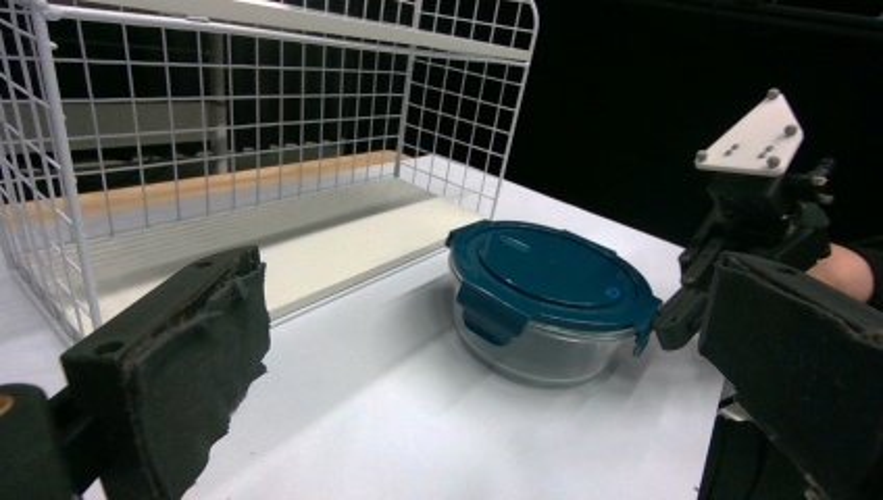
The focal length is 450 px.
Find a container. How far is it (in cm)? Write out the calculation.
Location: (542, 298)
Edges: (455, 286), (650, 329)
Apparent size = √((650 − 455)² + (329 − 286)²) = 200 px
Real size ≈ 13.2 cm
Depth = focal length × real size / apparent size = 450 × 13.2 / 200 = 29.7 cm
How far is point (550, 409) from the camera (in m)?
0.294
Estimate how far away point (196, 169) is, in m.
0.511
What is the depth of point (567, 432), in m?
0.279
